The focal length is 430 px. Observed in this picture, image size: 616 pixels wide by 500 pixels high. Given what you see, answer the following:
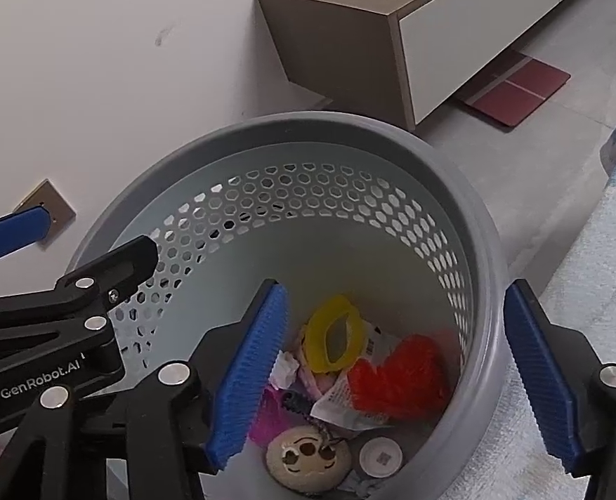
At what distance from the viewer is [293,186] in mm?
314

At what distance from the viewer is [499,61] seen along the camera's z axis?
918 mm

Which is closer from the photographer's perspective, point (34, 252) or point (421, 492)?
point (421, 492)

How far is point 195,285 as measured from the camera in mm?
349

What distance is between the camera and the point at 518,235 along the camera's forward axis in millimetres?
682

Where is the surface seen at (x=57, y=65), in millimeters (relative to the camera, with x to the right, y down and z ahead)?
(-396, -253, 531)

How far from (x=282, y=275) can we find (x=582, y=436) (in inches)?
13.19

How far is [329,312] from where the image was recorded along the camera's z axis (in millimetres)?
431

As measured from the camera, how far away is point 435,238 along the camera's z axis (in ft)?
0.814

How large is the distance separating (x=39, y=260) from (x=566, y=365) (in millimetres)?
794

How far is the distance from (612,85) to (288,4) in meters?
0.788

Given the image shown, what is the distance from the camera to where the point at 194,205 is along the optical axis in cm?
31.6

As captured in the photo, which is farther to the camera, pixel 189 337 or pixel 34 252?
pixel 34 252

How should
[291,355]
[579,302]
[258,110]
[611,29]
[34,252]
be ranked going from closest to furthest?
[579,302]
[291,355]
[34,252]
[258,110]
[611,29]

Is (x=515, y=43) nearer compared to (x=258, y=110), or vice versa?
(x=258, y=110)

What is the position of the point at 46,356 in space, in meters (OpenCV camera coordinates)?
(-0.077, 0.033, 0.107)

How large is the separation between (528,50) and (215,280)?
1.013 m

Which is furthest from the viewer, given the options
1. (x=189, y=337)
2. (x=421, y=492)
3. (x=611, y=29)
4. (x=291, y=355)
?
(x=611, y=29)

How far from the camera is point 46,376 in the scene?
0.107 meters

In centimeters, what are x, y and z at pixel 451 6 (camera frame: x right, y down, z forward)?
(19.6, -34.8, 52.2)

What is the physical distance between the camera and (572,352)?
7.6cm

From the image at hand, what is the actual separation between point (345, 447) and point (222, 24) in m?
0.658

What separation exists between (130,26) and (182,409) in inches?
26.14
